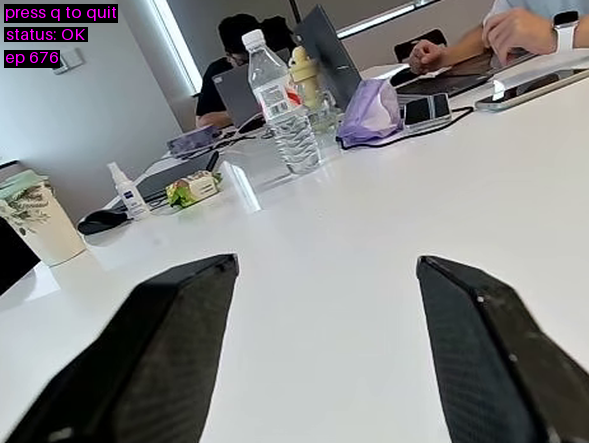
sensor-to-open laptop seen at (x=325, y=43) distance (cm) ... 84.3
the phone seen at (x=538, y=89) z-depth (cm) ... 56.1
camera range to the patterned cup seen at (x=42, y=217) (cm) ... 68.4
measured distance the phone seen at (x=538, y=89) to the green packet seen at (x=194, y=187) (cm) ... 60.4
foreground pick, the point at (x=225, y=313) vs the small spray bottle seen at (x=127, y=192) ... point at (x=225, y=313)
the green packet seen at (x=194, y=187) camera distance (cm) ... 75.5
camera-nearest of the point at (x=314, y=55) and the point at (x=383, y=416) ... point at (x=383, y=416)
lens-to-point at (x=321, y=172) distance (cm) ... 64.0
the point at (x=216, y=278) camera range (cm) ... 9.1
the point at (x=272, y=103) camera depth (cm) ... 62.2
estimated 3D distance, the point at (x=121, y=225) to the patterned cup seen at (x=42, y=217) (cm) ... 15.1
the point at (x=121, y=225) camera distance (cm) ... 82.0
